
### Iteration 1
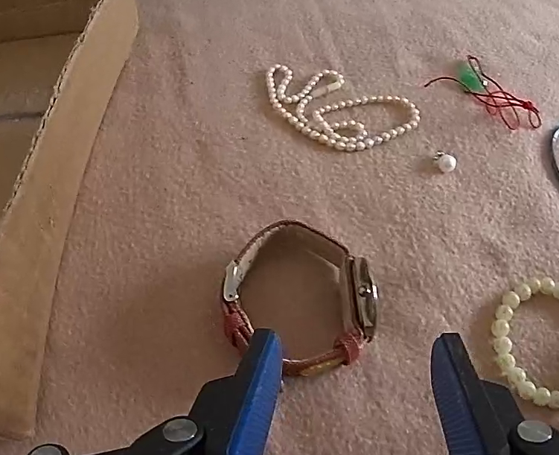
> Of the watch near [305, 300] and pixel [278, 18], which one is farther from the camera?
pixel [278, 18]

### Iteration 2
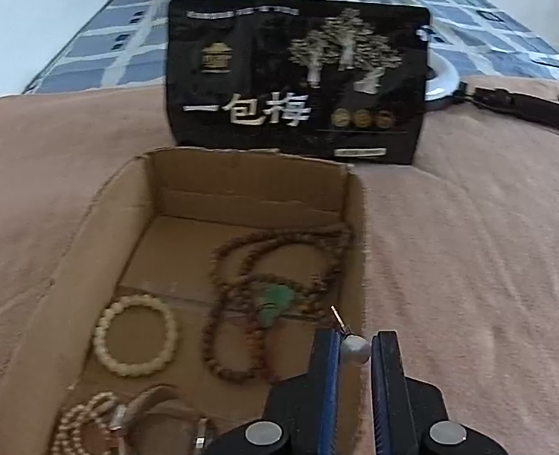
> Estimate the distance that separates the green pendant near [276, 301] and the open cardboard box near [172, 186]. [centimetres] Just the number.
12.5
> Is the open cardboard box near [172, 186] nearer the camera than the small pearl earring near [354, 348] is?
no
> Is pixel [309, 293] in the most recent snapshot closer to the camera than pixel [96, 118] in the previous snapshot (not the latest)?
no
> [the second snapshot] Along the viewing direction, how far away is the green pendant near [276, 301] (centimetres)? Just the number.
29.7
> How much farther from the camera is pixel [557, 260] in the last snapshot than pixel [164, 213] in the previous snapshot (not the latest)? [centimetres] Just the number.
12.5
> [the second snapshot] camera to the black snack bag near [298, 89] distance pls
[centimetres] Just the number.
39.4
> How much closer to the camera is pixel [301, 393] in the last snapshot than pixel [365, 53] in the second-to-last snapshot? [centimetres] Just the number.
17.7
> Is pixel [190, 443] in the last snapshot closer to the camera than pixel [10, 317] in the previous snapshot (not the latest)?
no
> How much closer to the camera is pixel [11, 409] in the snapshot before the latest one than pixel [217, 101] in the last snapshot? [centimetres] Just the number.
26.0
